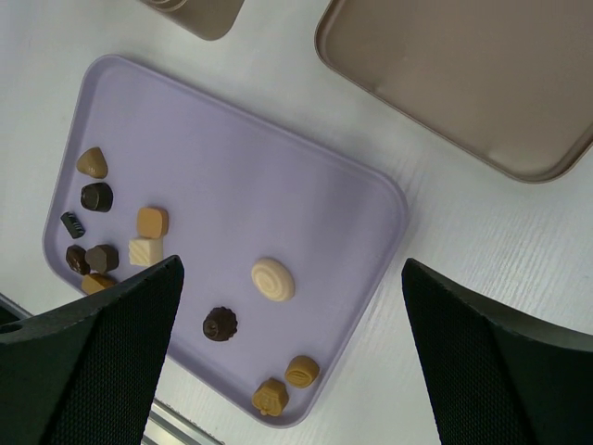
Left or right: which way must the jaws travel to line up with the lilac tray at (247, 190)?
left
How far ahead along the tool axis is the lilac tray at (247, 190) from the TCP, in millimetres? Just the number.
123
